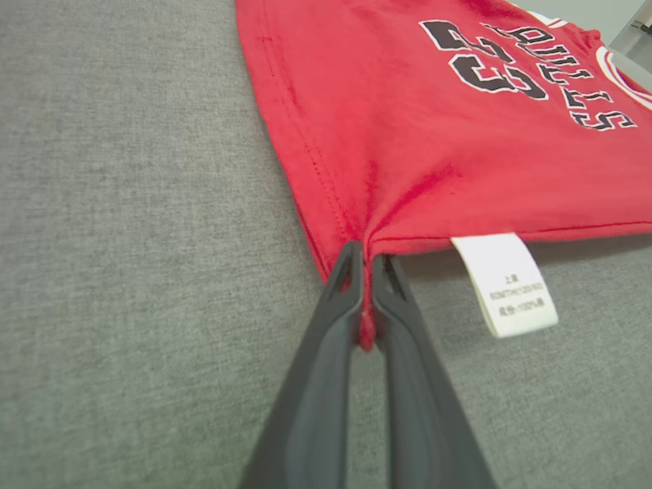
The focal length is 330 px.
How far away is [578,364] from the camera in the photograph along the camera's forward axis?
0.411 feet

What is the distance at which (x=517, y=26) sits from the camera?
290mm

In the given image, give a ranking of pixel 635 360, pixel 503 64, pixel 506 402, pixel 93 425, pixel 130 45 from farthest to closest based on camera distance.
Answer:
1. pixel 503 64
2. pixel 130 45
3. pixel 635 360
4. pixel 506 402
5. pixel 93 425

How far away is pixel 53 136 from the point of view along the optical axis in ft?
0.39

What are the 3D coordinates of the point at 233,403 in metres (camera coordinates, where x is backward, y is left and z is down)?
(-0.094, 0.025, 0.044)

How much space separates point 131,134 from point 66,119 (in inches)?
0.91

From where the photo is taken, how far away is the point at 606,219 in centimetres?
14.9

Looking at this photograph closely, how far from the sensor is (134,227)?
10.9 cm

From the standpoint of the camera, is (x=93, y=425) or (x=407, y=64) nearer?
(x=93, y=425)

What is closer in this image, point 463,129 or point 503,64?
point 463,129

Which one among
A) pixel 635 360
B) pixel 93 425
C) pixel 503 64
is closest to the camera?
pixel 93 425

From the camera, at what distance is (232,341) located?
0.330ft

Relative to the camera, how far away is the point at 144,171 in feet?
0.40

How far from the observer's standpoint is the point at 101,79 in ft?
0.46

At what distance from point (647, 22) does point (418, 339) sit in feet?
16.03

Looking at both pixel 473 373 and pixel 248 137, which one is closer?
pixel 473 373

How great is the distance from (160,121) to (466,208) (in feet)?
0.41

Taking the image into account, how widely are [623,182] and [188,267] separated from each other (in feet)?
0.75

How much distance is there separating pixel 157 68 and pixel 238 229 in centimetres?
9.2

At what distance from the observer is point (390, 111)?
15.7 cm

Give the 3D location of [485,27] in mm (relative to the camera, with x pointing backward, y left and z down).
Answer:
(-271, -140, -192)

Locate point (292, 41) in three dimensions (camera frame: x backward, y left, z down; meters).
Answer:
(-0.180, 0.018, -0.112)
